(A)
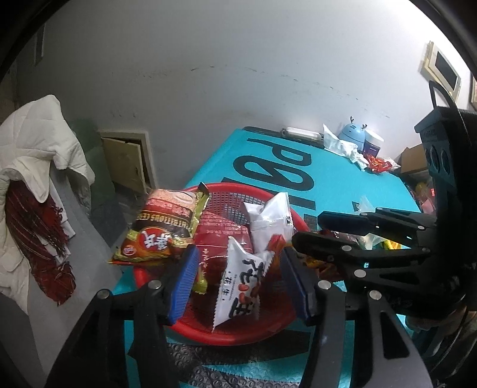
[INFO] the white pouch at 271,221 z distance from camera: 19.4 centimetres
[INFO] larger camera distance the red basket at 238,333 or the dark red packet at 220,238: the dark red packet
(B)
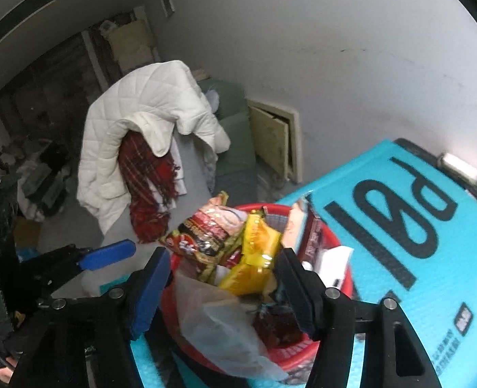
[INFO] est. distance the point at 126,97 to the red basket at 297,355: 72.8 centimetres
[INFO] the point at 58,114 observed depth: 230.4 centimetres
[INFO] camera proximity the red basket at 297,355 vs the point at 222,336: the point at 222,336
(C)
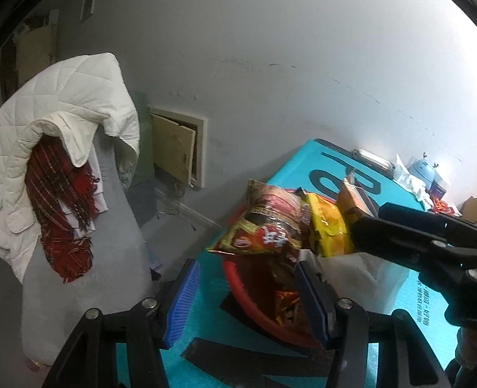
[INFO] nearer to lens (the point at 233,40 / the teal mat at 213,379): the teal mat at 213,379
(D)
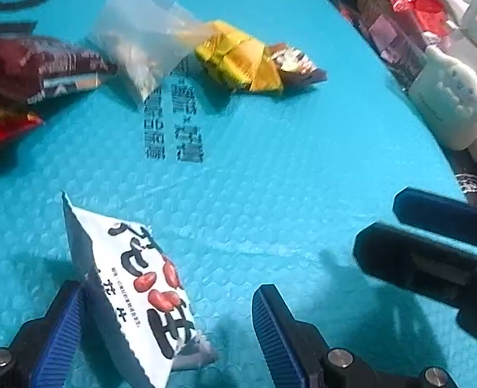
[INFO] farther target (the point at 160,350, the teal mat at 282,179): the teal mat at 282,179
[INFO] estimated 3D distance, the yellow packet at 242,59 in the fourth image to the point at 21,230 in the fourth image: 16.9 centimetres
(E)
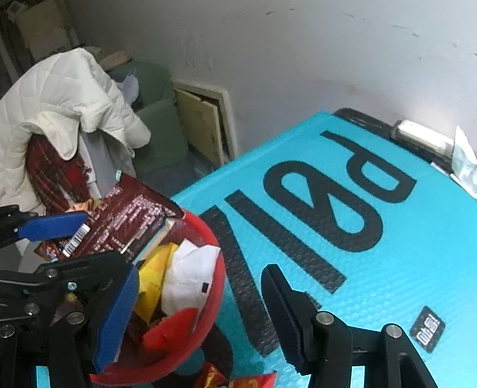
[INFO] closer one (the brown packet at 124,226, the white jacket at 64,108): the brown packet
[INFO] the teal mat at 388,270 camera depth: 21.8 centimetres
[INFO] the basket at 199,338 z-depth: 14.6 centimetres
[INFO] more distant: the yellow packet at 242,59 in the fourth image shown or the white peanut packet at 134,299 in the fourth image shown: the yellow packet
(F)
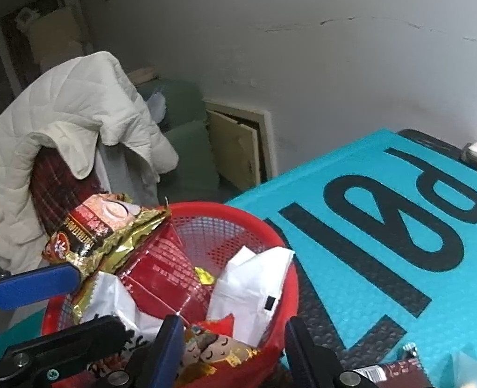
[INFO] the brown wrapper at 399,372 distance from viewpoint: 11.5 centimetres
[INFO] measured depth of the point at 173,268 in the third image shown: 98.6 centimetres
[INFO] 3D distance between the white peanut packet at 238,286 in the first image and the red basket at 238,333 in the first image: 3.7 centimetres
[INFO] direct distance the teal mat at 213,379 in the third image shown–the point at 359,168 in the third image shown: 52.7 centimetres
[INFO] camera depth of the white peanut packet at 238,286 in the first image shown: 12.1 centimetres
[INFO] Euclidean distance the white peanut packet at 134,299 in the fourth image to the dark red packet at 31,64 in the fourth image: 11.0 centimetres
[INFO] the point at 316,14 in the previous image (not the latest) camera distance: 40.4 centimetres
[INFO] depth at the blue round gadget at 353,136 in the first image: 45.2 centimetres
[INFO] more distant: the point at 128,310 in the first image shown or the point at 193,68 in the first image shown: the point at 193,68 in the first image shown
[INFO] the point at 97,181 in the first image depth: 73.3 centimetres
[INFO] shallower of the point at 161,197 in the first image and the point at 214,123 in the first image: the point at 161,197 in the first image
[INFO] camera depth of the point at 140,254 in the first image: 11.6 centimetres
